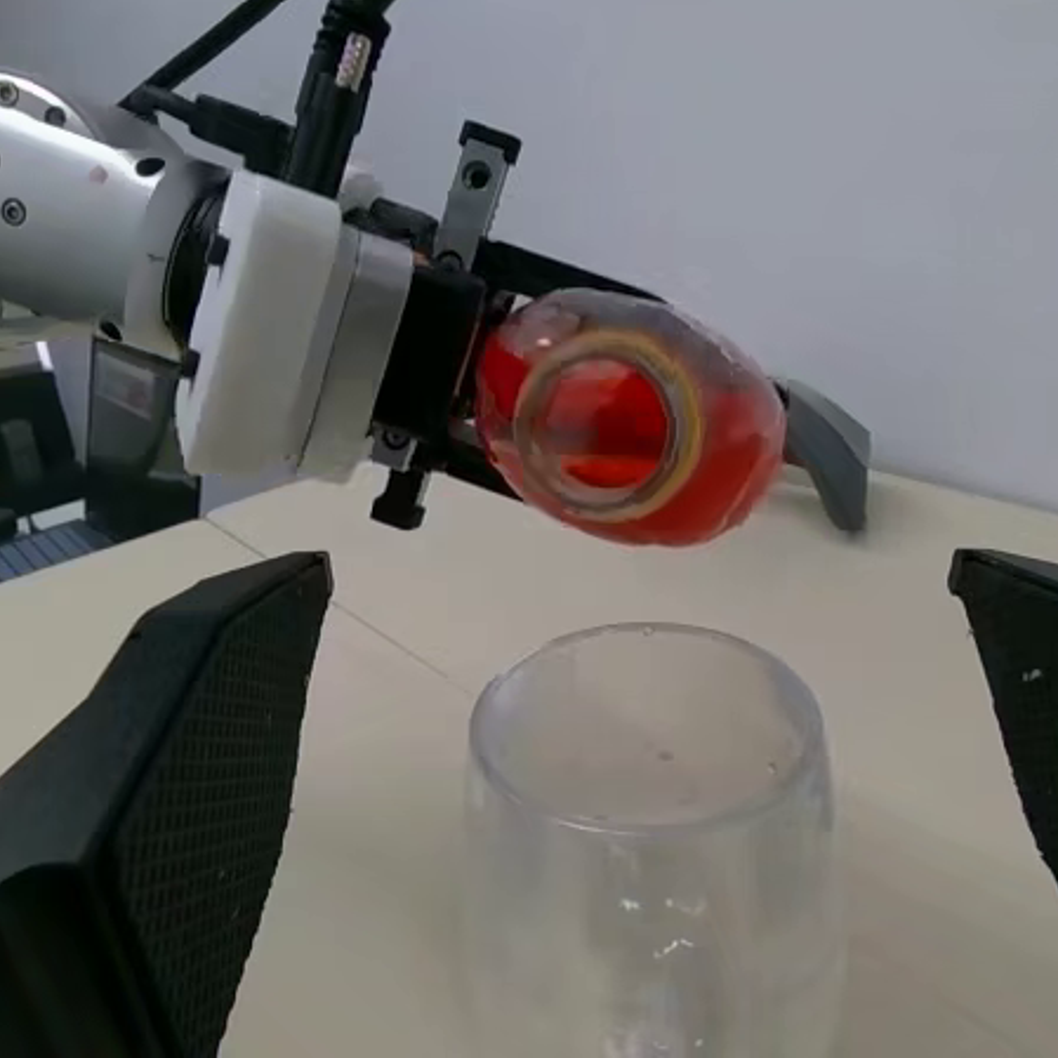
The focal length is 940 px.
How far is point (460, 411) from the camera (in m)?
0.202
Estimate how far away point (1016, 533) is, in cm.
61.9
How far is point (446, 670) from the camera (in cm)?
51.5
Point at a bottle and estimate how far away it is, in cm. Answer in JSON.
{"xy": [684, 439], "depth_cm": 16.1}
